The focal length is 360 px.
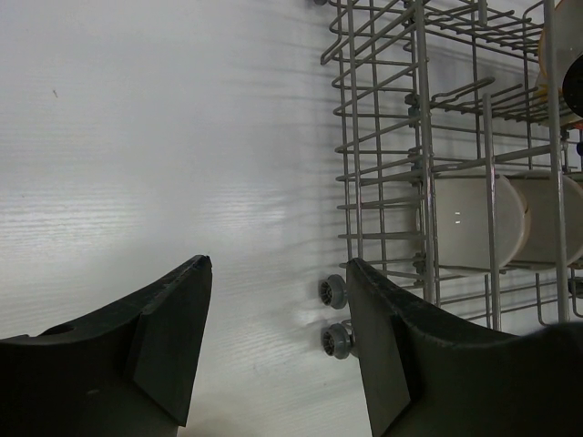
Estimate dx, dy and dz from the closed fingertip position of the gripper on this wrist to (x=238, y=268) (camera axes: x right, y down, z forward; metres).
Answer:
(-0.049, 0.027, 0.200)

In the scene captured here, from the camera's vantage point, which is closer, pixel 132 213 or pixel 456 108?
pixel 132 213

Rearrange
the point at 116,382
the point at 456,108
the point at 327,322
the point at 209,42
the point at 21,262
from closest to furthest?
the point at 116,382
the point at 21,262
the point at 209,42
the point at 327,322
the point at 456,108

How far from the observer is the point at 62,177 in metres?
0.290

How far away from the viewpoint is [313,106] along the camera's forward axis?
394mm

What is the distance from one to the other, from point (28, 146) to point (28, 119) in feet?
0.070

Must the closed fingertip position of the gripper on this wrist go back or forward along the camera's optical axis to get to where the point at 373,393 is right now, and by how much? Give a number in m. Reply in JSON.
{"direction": "back", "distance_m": 0.042}

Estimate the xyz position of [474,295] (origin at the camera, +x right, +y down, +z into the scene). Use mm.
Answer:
(237, 94, 466)

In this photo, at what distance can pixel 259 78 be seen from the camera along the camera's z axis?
36.8 centimetres

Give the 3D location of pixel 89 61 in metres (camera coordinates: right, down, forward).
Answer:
(-0.176, -0.139, 0.303)

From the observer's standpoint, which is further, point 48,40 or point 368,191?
point 368,191

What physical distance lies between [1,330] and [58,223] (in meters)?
0.090

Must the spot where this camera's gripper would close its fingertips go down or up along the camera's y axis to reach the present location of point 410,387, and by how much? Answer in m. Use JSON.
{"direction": "down", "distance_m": 0.018}

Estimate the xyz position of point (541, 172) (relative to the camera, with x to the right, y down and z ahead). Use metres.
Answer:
(0.274, -0.057, 0.390)

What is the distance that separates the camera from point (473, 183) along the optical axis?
0.373 metres

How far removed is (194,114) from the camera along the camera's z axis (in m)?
0.339

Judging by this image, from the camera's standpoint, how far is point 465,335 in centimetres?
6.6

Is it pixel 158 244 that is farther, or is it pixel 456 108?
pixel 456 108

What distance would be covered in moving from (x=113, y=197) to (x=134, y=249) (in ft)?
0.161

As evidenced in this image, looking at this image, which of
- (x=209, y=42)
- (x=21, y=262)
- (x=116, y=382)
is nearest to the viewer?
(x=116, y=382)

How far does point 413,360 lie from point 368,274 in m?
0.048

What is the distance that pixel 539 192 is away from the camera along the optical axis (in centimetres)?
39.0

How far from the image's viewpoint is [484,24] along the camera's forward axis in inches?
8.53

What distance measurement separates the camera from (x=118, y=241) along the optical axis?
30.6 cm

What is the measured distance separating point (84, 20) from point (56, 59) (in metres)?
0.043

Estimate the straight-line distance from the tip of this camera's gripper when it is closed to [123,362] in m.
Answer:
0.081
